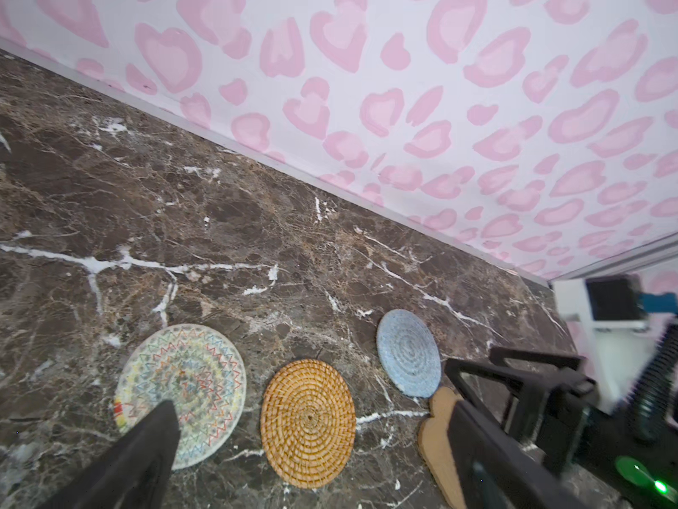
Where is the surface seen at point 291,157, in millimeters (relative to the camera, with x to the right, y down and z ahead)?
(-76, -143, 442)

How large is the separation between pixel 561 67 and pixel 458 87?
0.111m

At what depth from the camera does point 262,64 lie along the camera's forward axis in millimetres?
334

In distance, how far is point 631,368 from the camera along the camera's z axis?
220 mm

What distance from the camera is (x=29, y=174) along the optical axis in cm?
23.8

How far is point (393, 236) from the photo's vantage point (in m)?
0.487

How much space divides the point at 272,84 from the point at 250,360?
0.310 metres

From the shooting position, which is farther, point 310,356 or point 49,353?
point 310,356

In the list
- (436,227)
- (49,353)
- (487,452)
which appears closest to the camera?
(487,452)

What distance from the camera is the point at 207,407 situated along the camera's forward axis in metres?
0.238

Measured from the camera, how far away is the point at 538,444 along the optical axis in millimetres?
229

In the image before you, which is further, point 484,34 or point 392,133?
point 392,133

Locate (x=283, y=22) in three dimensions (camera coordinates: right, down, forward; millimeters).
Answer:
(-61, -234, 302)

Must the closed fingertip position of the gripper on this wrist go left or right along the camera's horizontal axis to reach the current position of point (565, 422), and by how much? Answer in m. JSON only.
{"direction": "right", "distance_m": 0.167}

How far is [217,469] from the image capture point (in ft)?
0.754

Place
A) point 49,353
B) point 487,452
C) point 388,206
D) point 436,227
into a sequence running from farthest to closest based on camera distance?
point 436,227 → point 388,206 → point 49,353 → point 487,452

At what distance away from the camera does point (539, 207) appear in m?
0.549

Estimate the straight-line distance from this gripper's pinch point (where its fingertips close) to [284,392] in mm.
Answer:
208

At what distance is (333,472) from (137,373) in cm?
20.0

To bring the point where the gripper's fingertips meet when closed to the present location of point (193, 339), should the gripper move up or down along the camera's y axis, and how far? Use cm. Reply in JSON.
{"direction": "down", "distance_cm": 2.3}

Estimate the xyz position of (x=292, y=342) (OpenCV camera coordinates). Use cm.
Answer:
(-5.3, 9.1, 31.3)

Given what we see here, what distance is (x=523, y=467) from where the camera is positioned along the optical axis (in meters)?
0.069

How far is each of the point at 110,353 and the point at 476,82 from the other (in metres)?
0.473

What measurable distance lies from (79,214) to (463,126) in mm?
469

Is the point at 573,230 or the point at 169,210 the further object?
the point at 573,230

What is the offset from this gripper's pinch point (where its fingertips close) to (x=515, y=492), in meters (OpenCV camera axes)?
(0.050, -0.001, -0.025)
